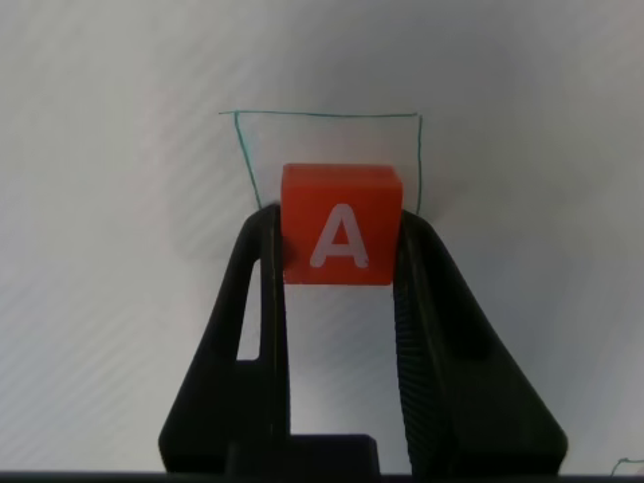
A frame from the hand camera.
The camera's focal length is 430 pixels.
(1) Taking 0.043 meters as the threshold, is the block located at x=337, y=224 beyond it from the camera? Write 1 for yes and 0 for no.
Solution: 1
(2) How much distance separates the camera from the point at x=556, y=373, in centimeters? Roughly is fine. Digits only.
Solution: 15
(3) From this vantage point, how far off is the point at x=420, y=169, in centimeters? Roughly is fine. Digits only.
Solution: 12
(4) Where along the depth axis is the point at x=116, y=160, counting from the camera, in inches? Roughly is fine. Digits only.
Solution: 4
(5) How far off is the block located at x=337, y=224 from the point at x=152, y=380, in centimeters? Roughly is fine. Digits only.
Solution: 9
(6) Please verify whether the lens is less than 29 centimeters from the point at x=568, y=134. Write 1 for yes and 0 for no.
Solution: 1
